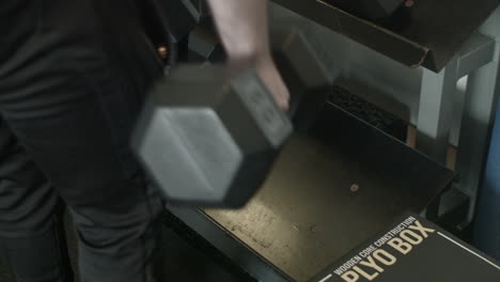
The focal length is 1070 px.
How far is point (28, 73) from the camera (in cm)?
170.9
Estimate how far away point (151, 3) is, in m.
1.835
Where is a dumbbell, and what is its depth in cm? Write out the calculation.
Location: (219, 127)
Endpoints: (153, 181), (313, 55)
Span in pixels = sqrt((313 - 153)**2 + (181 - 55)**2) = 204 px
Real span ~ 30.0 cm
Distance from the camera = focal length * real span / span in pixels = 1070 * 30.0 / 204 = 157.4 cm
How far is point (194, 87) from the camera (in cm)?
155.8
